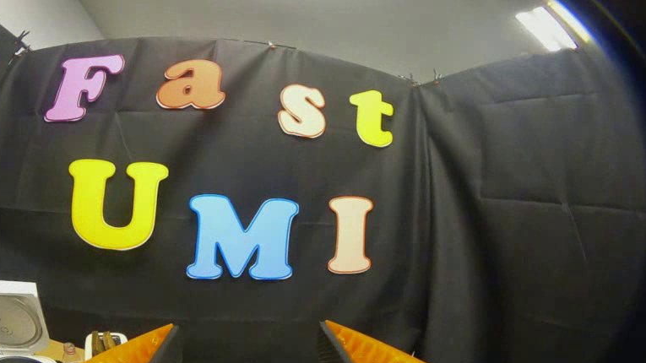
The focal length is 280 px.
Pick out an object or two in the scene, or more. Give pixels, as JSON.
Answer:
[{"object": "chopstick holder", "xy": [105, 344]}, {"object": "open cooker", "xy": [1, 325]}]

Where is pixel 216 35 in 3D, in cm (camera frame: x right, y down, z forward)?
(-97.0, -183.7, 236.2)

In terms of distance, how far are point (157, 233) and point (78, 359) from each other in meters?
0.490

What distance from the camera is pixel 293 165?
0.920m

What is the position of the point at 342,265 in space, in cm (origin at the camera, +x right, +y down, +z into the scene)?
(8.0, 33.3, 93.0)

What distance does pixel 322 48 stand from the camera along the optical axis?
9.012 ft

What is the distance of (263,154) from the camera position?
88.1 cm

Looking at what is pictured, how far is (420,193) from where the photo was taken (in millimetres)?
1085

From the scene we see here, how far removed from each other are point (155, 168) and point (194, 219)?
0.726 feet

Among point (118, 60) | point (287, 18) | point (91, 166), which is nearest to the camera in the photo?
point (91, 166)

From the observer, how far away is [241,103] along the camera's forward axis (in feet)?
2.887

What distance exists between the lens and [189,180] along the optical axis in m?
0.757

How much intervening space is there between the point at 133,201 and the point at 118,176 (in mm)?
103

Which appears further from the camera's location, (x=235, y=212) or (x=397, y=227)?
(x=397, y=227)

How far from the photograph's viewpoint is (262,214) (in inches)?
33.33

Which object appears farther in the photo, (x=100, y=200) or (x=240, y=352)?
(x=240, y=352)

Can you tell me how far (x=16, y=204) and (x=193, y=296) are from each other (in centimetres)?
72.5

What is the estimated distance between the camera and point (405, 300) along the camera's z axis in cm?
101.1
